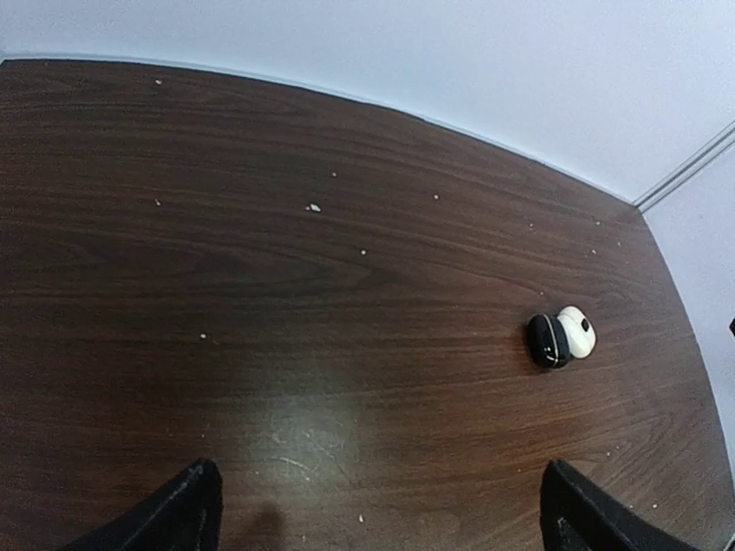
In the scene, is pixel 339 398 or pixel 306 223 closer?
pixel 339 398

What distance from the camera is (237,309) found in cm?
24.5

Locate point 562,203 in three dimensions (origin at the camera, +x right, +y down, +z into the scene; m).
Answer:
(0.274, -0.124, 0.521)

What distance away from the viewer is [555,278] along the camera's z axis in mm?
420

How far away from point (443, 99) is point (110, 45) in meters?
0.412

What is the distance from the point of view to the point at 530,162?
0.540m

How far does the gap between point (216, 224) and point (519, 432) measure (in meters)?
0.294

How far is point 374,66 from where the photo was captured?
402mm

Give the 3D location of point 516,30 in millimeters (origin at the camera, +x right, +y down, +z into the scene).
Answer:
(167, -310, 376)

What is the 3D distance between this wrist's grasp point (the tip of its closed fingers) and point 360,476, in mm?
151

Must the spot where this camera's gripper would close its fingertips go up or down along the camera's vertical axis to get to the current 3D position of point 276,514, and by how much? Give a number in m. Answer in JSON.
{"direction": "down", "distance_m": 0.080}

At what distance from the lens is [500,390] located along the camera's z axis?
0.307 meters

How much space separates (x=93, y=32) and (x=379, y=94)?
0.349 metres

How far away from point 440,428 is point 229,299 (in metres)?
0.175

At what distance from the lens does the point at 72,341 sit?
0.605 ft

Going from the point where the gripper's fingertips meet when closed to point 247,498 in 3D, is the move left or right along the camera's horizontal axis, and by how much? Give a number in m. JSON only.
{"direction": "left", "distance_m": 0.076}

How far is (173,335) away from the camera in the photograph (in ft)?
0.714

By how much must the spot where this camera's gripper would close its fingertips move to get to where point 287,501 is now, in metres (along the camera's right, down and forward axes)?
(-0.055, 0.074, 0.109)

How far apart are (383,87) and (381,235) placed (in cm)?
22.3

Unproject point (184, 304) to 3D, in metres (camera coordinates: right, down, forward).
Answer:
(-0.126, 0.011, 0.230)

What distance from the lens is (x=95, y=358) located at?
188 mm

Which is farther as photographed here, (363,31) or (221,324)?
(363,31)

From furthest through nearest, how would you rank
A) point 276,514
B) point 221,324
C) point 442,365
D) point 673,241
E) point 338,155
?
point 673,241
point 338,155
point 442,365
point 221,324
point 276,514

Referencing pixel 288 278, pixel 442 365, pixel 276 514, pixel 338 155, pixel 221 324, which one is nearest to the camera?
pixel 276 514

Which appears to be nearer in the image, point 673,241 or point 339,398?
point 339,398

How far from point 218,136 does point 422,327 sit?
0.794 feet

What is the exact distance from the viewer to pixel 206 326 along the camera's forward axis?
0.754 ft
